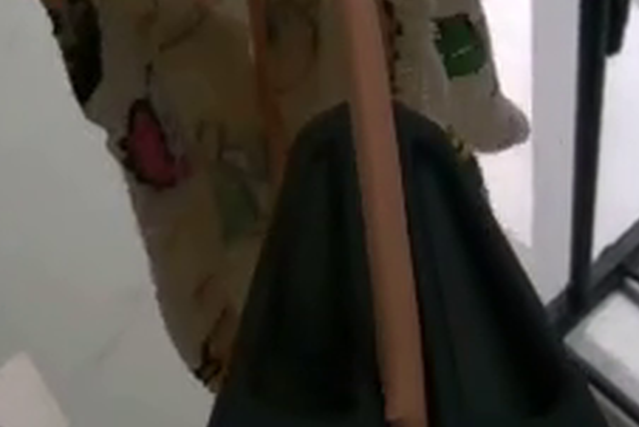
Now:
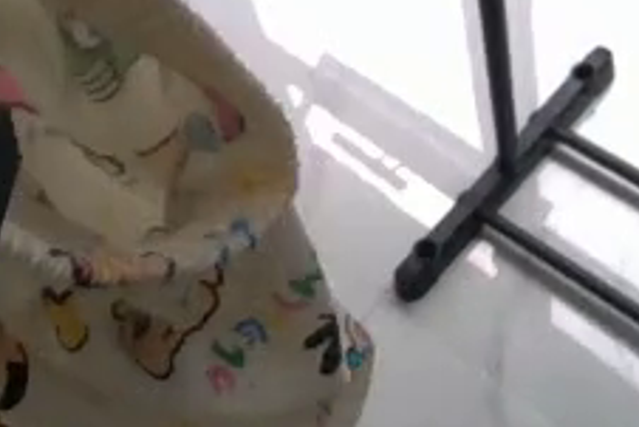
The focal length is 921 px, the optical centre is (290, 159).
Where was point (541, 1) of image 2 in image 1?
[622, 134]
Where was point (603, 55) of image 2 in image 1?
out of view
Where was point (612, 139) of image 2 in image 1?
out of view
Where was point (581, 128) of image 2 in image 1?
out of view
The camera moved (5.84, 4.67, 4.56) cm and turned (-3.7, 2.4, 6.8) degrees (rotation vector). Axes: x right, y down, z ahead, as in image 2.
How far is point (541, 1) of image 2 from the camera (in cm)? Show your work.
In image 1: (622, 134)
Lens distortion: small
Corrected for the turn = (622, 134) rotated by (3.7, -2.4, -6.8) degrees = (572, 39)
Parallax in y = 39 - 1 = 38 px
Pixels from centre = 39 - 159 = -120 px
Depth = (focal length * move down - pixels from centre * move ahead) / parallax = (921 * 4.67 - (-120) * 4.56) / 38 = (4301.07 - (-547.2)) / 38 = 4848.27 / 38 = 127.6 cm
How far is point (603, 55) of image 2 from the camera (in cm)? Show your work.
In image 1: out of view, so can't triangulate
Estimated depth ≈ 115.6 cm
